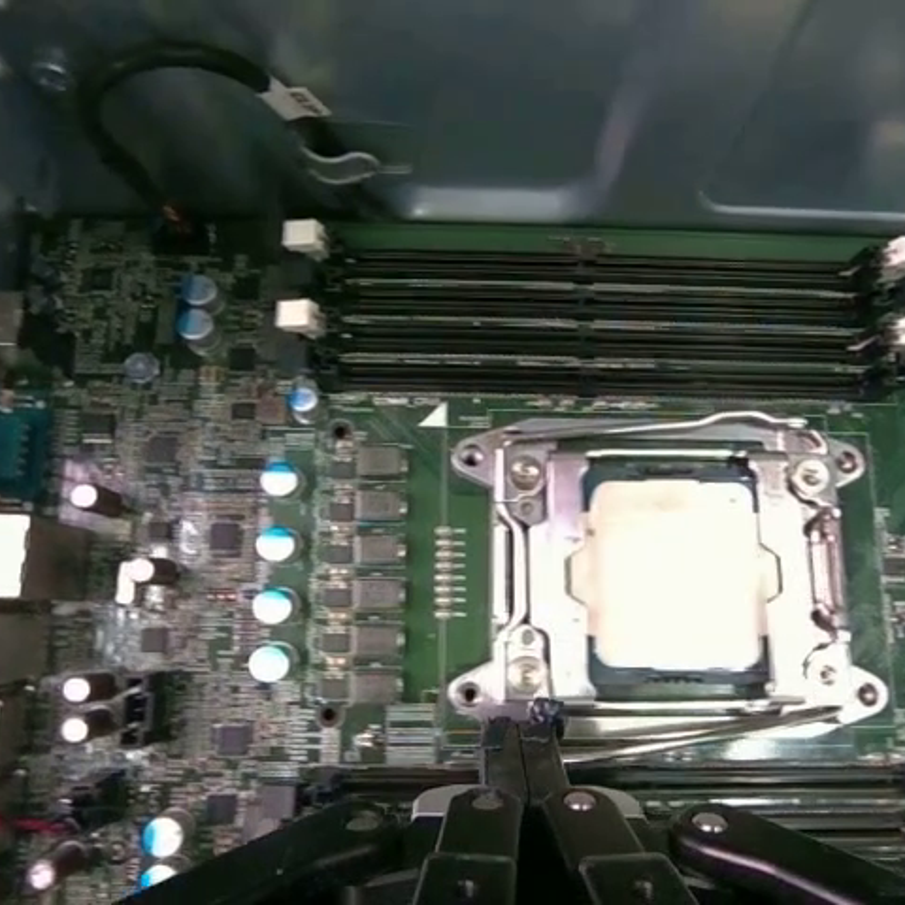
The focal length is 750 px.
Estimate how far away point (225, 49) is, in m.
0.142
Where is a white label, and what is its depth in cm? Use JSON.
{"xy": [291, 102], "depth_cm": 15.6}
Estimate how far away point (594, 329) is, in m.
0.191
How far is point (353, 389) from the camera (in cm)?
18.6
